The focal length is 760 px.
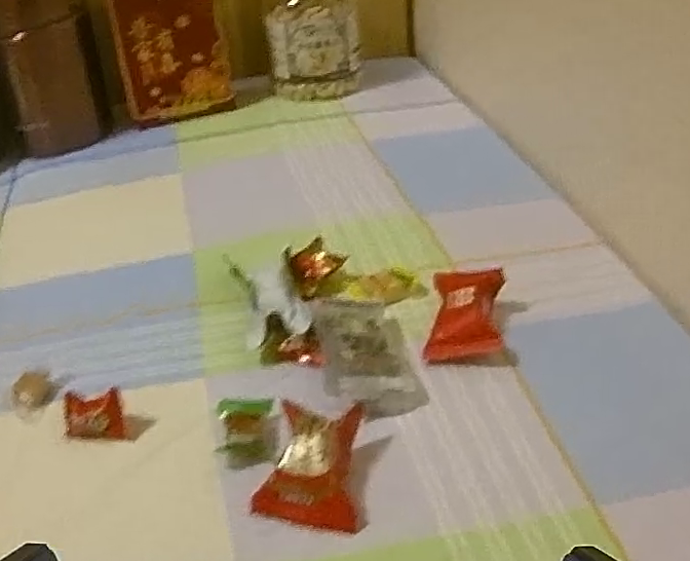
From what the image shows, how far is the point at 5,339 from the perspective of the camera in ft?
1.661

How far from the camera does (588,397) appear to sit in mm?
417

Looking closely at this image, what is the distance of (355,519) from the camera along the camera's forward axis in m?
0.357

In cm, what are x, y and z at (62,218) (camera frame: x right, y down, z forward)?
(-24.9, -5.9, 64.8)

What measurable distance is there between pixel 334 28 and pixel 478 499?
1.817 feet

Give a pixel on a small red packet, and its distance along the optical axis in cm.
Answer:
(92, 415), 40.9 cm

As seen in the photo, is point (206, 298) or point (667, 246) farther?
point (206, 298)

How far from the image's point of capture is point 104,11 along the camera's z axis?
2.538 feet

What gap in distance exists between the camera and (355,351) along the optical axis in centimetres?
42.3

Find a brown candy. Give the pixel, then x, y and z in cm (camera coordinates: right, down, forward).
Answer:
(31, 393), at (-19.2, 6.6, 44.0)

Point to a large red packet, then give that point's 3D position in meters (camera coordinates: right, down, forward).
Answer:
(313, 475), at (-0.014, 0.091, 0.354)

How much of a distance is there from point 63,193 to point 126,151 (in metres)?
0.088

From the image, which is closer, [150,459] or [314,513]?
[314,513]

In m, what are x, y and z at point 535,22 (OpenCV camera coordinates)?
(0.155, -0.212, 0.590)

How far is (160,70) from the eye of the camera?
754mm

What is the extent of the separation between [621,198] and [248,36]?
50.3 centimetres

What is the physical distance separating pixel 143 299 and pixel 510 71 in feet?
1.240

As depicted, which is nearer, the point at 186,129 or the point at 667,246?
the point at 667,246

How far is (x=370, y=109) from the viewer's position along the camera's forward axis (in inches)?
30.40

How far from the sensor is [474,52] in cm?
73.5
